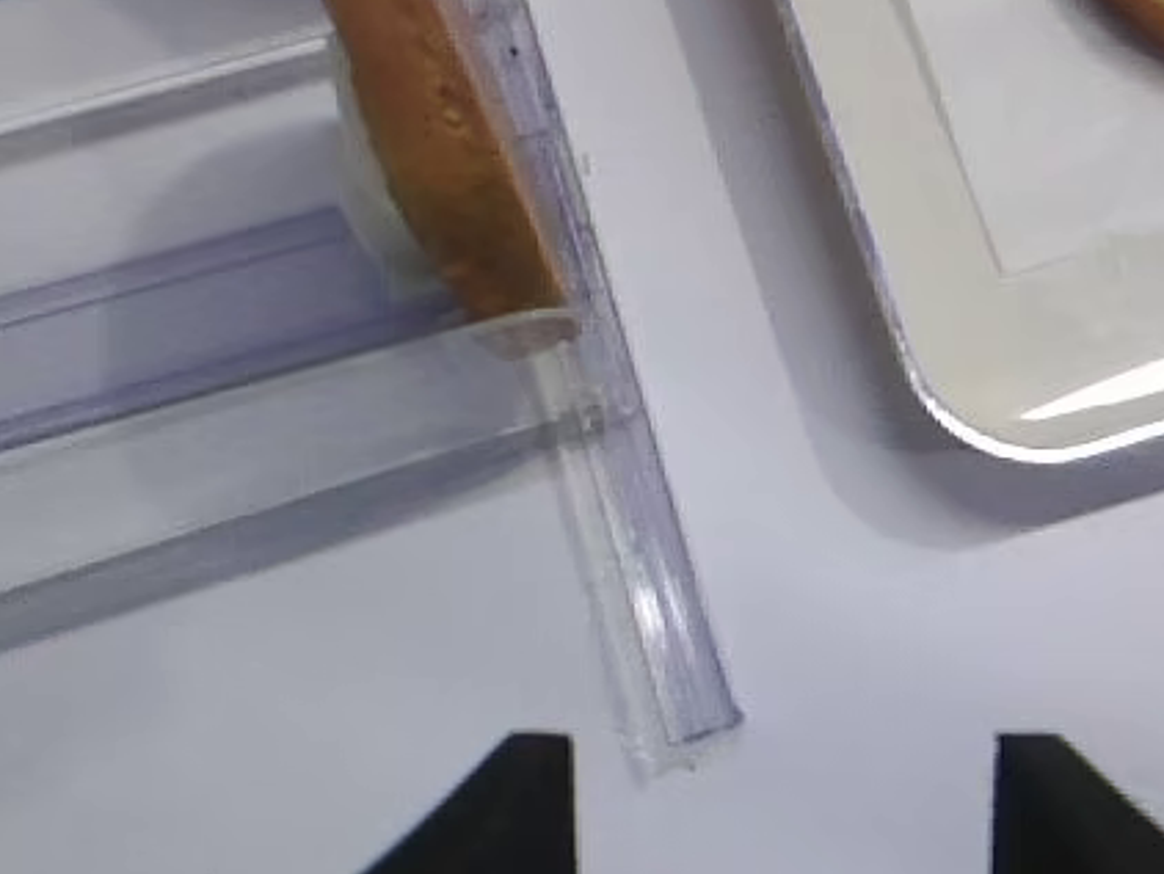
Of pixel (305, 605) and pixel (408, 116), pixel (305, 605) is lower.
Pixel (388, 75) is 9.5 centimetres above the table.
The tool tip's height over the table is 16.1 centimetres.
